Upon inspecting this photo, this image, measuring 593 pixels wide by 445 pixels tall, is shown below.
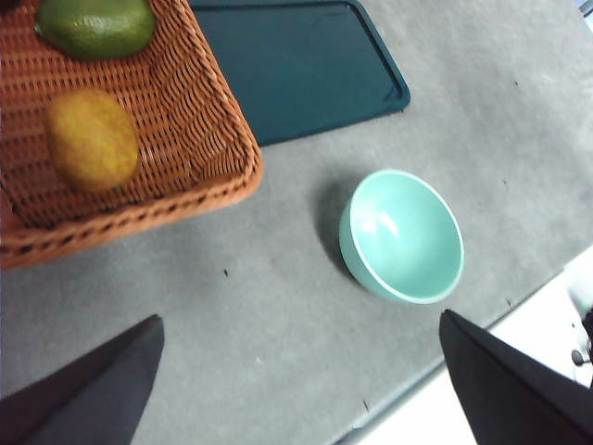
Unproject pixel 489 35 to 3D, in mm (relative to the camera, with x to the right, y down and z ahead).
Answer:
(292, -294, 663)

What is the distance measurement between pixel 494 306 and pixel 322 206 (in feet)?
0.73

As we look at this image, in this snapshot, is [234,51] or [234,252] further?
[234,51]

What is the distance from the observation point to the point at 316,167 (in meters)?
0.42

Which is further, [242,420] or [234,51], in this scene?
[234,51]

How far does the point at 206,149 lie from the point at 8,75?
0.490 ft

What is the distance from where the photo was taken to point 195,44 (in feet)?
1.07

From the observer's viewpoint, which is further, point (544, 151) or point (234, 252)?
point (544, 151)

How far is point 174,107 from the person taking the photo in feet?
1.15

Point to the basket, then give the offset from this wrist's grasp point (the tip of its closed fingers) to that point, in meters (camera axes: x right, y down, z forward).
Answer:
[199,111], offset (-0.083, -0.118, 0.211)

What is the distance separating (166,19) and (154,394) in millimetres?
286

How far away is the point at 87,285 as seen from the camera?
11.52 inches

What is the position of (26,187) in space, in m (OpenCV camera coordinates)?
(-0.190, -0.024, 0.289)

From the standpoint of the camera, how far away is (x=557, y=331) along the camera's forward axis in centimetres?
48.1

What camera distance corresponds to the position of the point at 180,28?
33.4cm

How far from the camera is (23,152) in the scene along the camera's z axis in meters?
0.29

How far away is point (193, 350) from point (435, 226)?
9.74 inches

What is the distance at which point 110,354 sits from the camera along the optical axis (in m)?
0.10
